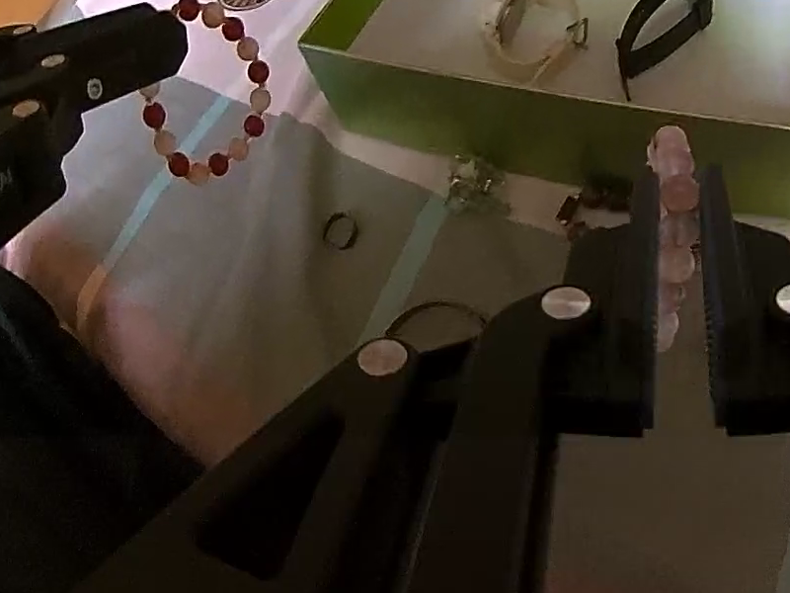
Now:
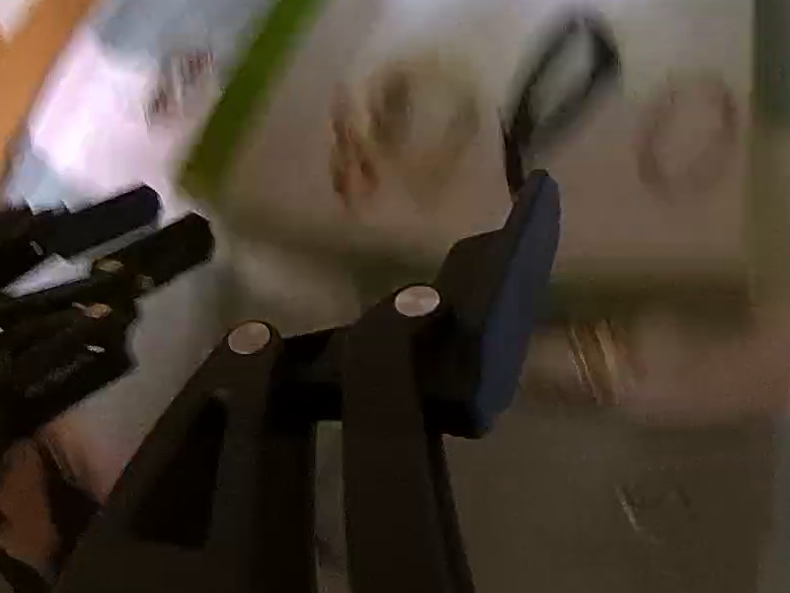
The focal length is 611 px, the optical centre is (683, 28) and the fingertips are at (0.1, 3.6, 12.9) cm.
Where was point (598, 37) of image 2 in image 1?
out of view
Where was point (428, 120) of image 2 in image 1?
[543, 29]
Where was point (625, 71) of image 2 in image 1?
[716, 20]
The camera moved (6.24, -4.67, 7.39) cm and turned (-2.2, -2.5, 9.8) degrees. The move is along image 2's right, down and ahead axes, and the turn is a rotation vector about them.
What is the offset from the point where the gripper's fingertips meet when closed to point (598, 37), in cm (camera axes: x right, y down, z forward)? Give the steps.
In image 1: out of view, so can't triangulate
Estimated depth ≈ 32.5 cm
Right of the camera = (x - centre x) * depth / focal length = (598 - 683) * 32.5 / 611 = -4.5 cm
Down from the camera = (y - centre y) * depth / focal length = (37 - 28) * 32.5 / 611 = 0.5 cm
Offset = (right, down, depth) - fingertips = (-4.5, 0.5, 32.5) - (0.1, 3.6, 12.9) = (-4.6, -3.1, 19.6) cm
Between the fingers? no
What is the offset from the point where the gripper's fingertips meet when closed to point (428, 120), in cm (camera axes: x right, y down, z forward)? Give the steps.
In image 1: (543, 29)
Lens distortion: too large to triangulate
Estimated depth ≈ 29.7 cm
Right of the camera ≈ -13.4 cm
Down from the camera ≈ 4.8 cm
Offset = (right, down, depth) - fingertips = (-13.4, 4.8, 29.7) - (0.1, 3.6, 12.9) = (-13.5, 1.2, 16.8) cm
Between the fingers? no
